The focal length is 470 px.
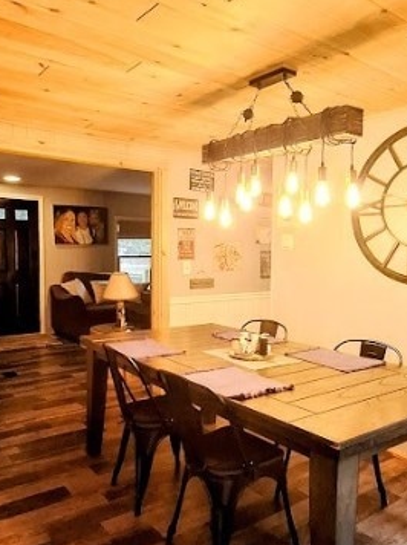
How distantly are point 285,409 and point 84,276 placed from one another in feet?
21.0

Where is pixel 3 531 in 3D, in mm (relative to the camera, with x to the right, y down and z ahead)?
(-976, 1279, 2289)

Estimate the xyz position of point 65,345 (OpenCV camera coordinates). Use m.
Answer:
(-1.94, 1.05, 6.66)

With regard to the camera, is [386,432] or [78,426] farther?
[78,426]

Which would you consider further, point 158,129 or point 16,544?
point 158,129

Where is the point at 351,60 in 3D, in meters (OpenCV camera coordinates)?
(0.72, -1.02, 2.28)

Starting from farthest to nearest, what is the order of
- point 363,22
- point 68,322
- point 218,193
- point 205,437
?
point 68,322, point 218,193, point 205,437, point 363,22

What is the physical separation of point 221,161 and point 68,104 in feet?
3.80

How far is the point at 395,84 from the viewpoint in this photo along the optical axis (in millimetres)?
2676

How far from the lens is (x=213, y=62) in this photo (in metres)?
2.34

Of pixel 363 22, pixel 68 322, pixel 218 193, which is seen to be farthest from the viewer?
pixel 68 322

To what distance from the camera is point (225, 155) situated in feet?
8.56

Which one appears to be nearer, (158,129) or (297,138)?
(297,138)

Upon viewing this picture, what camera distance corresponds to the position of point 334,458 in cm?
147

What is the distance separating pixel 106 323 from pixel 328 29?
17.6ft

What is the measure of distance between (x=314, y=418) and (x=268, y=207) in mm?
3557

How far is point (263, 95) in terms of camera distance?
2.84 metres

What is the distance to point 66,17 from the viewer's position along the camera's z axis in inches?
76.5

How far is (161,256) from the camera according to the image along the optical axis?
170 inches

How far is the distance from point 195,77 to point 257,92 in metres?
0.40

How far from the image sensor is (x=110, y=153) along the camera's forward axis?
13.2ft

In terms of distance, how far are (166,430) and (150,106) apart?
6.63 feet

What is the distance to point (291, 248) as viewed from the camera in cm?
394
